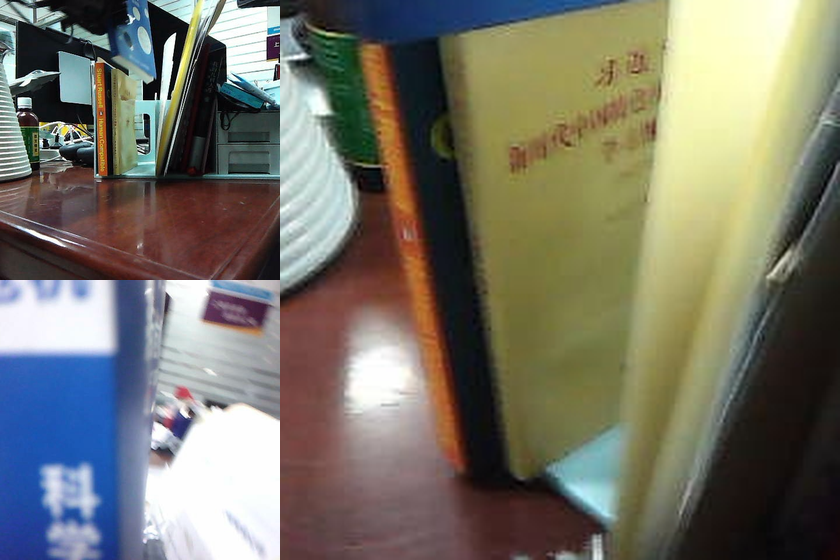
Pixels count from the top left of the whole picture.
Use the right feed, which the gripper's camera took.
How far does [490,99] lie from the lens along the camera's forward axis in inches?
13.19

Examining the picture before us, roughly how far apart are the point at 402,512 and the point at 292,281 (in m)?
0.166

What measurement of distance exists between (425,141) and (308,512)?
7.21 inches

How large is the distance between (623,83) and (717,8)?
0.143 metres

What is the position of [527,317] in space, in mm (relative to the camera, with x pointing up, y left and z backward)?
(-14, 12, -400)

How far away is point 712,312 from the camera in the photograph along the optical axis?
24.3cm

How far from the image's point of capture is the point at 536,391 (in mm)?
425

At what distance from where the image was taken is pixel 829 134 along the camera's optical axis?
19.1 centimetres

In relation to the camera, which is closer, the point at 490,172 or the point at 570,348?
the point at 490,172

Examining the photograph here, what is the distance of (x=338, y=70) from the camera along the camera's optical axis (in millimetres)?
583

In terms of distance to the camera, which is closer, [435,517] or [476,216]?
[476,216]

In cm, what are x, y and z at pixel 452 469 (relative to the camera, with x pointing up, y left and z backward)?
(-8.0, 4.5, -46.2)

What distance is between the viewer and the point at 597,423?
45.9 cm

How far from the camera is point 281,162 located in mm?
544

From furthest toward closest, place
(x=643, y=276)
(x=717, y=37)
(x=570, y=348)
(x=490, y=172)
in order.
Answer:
(x=570, y=348) → (x=490, y=172) → (x=643, y=276) → (x=717, y=37)

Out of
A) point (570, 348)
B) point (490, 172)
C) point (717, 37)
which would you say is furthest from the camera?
point (570, 348)

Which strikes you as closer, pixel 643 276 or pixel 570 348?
pixel 643 276

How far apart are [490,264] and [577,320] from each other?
0.183ft

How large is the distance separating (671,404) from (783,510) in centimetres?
12.2

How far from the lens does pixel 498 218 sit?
0.366 m

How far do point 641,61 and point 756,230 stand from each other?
159 millimetres

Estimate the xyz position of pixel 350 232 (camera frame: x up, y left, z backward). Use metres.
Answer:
(0.027, 0.118, -0.597)

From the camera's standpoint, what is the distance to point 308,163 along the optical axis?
0.565m
